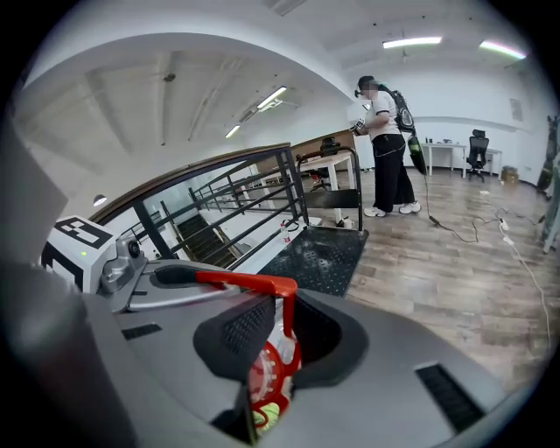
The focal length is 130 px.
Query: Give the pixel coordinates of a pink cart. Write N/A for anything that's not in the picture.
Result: N/A
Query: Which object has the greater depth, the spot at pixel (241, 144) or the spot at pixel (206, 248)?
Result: the spot at pixel (241, 144)
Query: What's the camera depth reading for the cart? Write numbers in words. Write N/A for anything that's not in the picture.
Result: three feet
